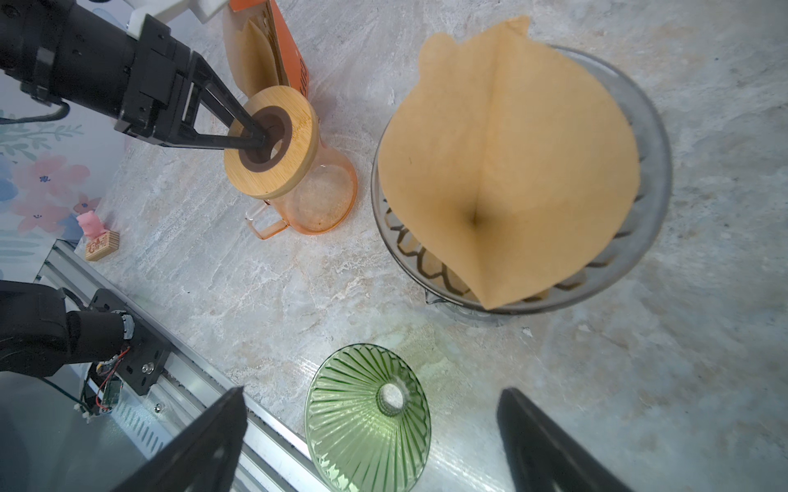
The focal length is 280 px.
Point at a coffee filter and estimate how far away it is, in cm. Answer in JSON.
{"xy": [507, 162], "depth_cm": 14.3}
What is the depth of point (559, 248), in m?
0.106
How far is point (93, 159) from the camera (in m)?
0.555
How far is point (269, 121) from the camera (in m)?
0.258
